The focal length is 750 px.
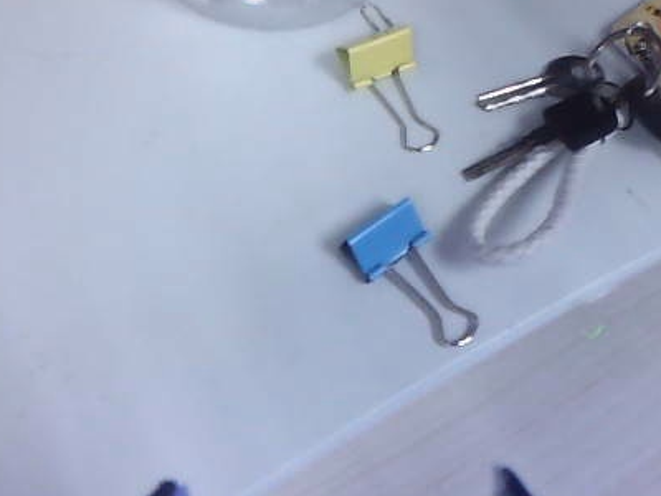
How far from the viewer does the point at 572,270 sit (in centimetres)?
24.4

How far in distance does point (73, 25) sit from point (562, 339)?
0.711ft

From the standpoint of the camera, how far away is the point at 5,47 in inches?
10.39

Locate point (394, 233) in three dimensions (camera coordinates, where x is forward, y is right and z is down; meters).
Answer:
(0.236, 0.020, -0.004)

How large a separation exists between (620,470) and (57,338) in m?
0.201

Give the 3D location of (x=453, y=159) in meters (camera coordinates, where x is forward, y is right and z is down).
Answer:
(0.257, 0.043, -0.031)

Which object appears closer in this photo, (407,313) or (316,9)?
(407,313)

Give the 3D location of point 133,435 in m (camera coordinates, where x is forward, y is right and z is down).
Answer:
(0.217, -0.053, 0.051)

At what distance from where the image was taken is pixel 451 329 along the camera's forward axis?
0.766 feet

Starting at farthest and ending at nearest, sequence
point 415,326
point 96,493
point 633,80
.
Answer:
point 633,80, point 415,326, point 96,493

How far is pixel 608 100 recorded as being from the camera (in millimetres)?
252

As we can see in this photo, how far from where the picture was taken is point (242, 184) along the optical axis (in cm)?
24.9

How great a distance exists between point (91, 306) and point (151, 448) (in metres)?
0.045

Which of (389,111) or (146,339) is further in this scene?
(389,111)

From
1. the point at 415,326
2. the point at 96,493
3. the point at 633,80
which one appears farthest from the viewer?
the point at 633,80

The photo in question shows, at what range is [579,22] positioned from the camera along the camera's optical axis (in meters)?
0.285

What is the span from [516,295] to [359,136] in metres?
0.076

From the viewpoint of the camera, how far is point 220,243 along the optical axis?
24.0 cm

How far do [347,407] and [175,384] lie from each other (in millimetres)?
49

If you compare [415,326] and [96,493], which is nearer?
[96,493]

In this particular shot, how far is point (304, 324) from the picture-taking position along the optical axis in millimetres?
231

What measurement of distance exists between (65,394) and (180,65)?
0.377 feet

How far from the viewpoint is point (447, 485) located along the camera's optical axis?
0.896 feet
